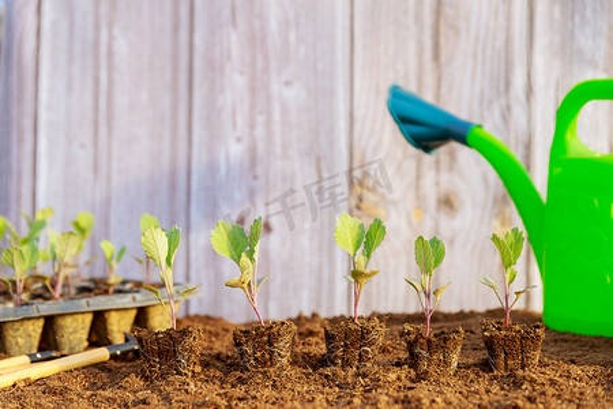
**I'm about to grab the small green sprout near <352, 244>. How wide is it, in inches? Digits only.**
1.3

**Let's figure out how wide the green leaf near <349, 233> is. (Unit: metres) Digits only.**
0.023

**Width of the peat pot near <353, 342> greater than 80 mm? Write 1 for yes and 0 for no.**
0

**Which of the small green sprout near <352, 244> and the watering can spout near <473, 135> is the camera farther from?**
watering can spout

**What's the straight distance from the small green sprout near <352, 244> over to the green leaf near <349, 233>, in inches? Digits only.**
0.4

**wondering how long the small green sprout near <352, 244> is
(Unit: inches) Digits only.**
3.2

